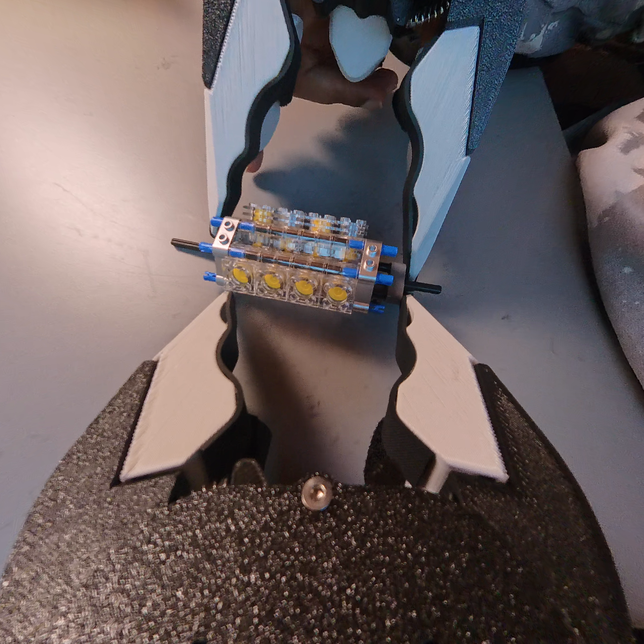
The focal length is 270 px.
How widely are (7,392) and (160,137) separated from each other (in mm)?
167

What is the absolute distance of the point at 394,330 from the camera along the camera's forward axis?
0.16m

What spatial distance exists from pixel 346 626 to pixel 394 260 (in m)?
0.16

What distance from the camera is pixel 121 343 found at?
13.8 cm

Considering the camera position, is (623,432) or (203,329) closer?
(203,329)

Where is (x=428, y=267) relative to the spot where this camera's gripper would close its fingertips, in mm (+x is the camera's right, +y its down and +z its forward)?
(69, -21, 22)

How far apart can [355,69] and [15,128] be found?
205 mm

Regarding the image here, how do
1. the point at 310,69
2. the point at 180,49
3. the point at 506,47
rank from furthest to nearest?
1. the point at 180,49
2. the point at 310,69
3. the point at 506,47

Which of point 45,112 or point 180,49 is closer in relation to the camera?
point 45,112

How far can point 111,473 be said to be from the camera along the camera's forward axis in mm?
59

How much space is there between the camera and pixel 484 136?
21.5cm

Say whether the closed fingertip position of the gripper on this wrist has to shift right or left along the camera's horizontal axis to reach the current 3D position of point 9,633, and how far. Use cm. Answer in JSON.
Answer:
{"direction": "left", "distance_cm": 4.5}

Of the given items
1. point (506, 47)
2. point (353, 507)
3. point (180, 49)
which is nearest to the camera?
point (353, 507)

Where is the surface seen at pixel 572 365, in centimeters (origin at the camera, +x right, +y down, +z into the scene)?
(15.5, 2.7, 16.7)

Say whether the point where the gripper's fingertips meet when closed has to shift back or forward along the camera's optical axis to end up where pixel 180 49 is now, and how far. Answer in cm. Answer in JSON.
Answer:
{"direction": "forward", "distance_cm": 4.7}

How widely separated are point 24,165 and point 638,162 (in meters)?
0.38

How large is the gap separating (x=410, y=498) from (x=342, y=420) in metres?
0.09

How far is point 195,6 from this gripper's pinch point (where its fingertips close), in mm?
264

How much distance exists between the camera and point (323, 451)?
0.447 ft

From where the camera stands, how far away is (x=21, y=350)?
0.13 metres

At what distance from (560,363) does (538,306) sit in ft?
0.12

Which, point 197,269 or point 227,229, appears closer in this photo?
point 227,229

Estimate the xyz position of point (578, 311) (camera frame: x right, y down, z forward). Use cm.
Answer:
(16.9, -0.7, 17.8)

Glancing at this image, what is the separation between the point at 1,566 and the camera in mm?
109

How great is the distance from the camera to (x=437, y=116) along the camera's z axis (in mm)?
111

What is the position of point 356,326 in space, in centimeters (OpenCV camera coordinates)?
(2.0, 0.2, 15.7)

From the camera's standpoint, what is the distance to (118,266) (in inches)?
5.88
